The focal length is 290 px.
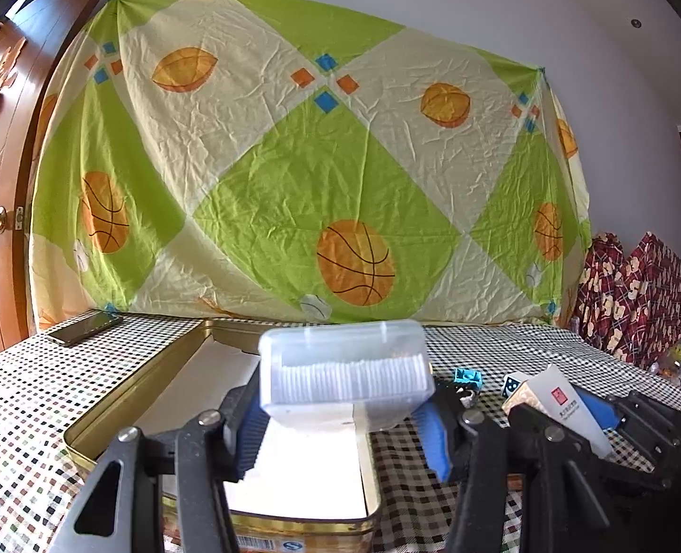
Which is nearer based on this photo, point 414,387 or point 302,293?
point 414,387

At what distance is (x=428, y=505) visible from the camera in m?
0.150

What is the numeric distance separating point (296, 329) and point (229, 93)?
545mm

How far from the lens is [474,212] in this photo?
0.581m

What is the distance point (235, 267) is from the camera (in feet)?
1.680

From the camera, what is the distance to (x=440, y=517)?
137 mm

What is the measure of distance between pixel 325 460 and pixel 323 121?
52.7 centimetres

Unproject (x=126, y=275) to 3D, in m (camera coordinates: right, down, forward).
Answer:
(-0.408, -0.007, 0.443)

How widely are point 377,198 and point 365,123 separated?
153mm

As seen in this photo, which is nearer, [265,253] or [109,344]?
[109,344]

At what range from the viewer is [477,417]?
0.073 meters

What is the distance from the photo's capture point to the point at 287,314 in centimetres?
55.8

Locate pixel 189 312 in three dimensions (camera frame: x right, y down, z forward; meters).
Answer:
(-0.294, 0.068, 0.507)

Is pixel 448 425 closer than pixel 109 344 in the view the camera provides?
Yes

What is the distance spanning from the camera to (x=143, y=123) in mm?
411

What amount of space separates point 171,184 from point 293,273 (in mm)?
292

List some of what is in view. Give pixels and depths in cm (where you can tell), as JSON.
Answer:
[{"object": "open gold tin", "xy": [127, 399], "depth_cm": 17.8}, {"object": "phone", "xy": [84, 327]}, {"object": "patterned sheet", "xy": [301, 178], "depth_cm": 49.5}, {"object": "grey box", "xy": [566, 407], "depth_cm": 11.4}]

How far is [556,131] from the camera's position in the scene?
0.621 meters
